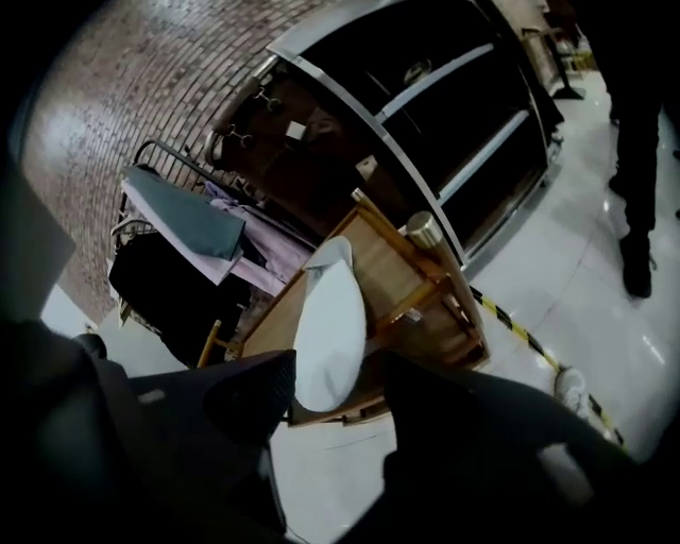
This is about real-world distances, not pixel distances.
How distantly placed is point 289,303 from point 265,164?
1.164 feet

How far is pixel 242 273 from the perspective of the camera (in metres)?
0.540

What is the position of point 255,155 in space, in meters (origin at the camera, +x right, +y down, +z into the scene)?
(-0.210, -0.284, 0.314)

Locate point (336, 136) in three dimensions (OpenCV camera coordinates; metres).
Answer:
(-0.012, -0.294, 0.288)

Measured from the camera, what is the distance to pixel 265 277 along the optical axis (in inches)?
22.46

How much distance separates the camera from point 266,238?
45.6 cm

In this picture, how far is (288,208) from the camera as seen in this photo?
42.7cm

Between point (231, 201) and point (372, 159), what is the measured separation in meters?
0.473

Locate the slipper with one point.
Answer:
(328, 329)

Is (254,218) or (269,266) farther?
(269,266)

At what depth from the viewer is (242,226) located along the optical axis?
1.209ft

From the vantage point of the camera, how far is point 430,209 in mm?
422

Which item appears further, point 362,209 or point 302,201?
point 302,201

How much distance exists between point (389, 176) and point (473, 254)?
495 mm

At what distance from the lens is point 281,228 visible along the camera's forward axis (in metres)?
0.516

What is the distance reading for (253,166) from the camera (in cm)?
33.3

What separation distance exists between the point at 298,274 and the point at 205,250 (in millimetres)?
256
